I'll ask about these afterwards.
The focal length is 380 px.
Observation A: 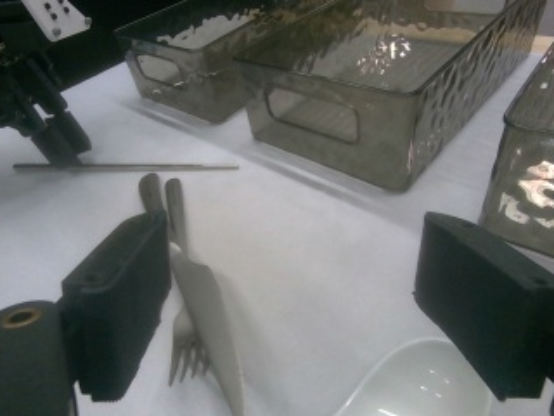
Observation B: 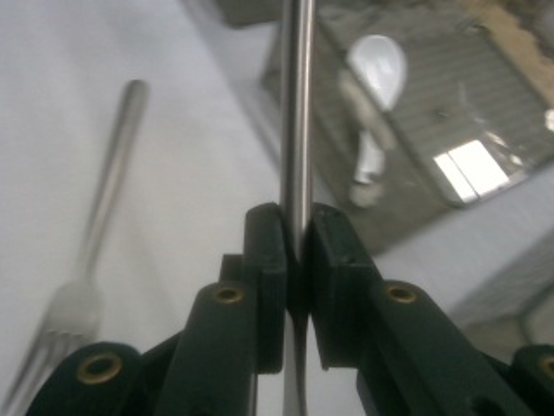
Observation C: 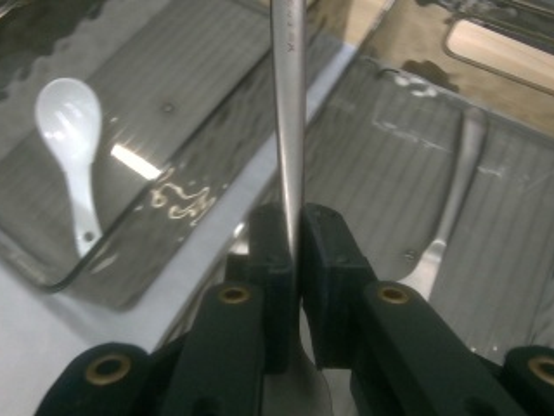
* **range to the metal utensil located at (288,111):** 9.2 cm
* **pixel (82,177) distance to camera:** 23.6 cm
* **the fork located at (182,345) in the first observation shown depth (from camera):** 20.0 cm
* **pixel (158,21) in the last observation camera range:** 30.8 cm
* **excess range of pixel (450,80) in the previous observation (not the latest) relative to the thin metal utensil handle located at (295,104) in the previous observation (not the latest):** 24.2 cm
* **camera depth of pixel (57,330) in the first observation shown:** 5.8 cm
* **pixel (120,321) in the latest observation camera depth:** 21.7 cm
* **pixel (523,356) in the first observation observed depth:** 7.2 cm
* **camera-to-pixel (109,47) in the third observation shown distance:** 29.0 cm
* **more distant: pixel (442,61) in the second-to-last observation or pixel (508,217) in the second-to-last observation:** pixel (442,61) in the second-to-last observation
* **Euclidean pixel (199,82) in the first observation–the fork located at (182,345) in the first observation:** 24.1 cm
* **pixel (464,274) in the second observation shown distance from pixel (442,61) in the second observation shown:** 19.2 cm
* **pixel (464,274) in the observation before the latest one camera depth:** 24.9 cm
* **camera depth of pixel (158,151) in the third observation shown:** 26.0 cm
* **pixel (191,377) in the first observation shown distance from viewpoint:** 19.0 cm
